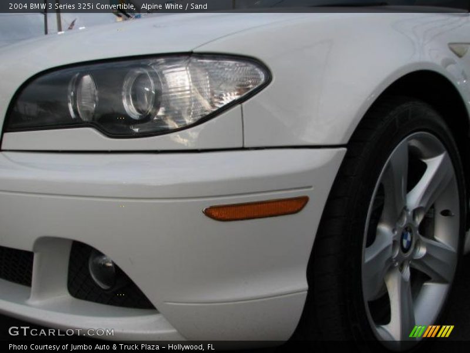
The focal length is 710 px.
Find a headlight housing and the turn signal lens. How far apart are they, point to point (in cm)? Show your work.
Headlight housing: pixel (136, 95), depth: about 137.6 cm
Turn signal lens: pixel (257, 209), depth: about 130.1 cm
Offset in the image plane: about 31.9 cm
Depth offset = 137.6 - 130.1 = 7.5 cm
Total distance = sqrt(offset in the image plane^2 + depth offset^2) = sqrt(31.9^2 + 7.5^2) = 32.8 cm
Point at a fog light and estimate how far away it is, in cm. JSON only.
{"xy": [102, 269], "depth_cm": 141.6}
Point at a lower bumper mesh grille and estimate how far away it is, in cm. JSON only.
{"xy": [94, 290], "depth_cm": 144.5}
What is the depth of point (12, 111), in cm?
147.6
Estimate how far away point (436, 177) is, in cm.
163.7
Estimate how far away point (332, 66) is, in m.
1.382
